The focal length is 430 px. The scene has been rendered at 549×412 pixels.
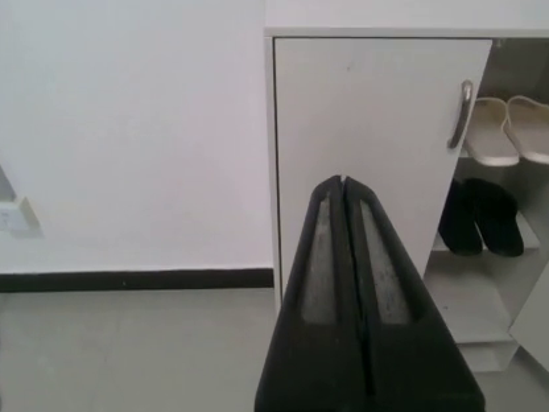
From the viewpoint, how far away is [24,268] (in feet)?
3.37

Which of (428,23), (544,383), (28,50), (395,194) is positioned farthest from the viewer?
(544,383)

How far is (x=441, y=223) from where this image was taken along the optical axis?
0.74 metres

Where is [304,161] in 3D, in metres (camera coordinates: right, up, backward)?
(0.036, 0.052, -0.511)

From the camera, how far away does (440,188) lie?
54.9 cm

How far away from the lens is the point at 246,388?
2.893 ft

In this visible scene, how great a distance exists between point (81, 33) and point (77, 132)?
182mm

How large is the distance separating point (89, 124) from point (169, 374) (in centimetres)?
52.3

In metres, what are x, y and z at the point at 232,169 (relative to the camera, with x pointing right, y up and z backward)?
(-0.078, 0.070, -0.840)

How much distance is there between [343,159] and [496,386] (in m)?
0.68

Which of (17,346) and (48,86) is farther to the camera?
(17,346)

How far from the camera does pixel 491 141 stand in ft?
1.91

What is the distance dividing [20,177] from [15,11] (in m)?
0.32

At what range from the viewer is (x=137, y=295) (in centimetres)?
105.5

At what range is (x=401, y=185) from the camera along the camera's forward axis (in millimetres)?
543

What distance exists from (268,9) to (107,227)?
654mm

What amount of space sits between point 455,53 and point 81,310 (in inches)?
37.82

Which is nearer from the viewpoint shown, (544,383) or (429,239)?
(429,239)

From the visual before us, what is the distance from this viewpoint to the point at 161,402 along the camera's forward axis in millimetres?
873

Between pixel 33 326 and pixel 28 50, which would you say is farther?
pixel 33 326

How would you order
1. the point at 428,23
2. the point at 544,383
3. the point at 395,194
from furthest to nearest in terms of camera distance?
1. the point at 544,383
2. the point at 395,194
3. the point at 428,23

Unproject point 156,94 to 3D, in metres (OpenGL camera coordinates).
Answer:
(-0.197, 0.188, -0.743)

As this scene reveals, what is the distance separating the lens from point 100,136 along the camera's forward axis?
0.80 metres
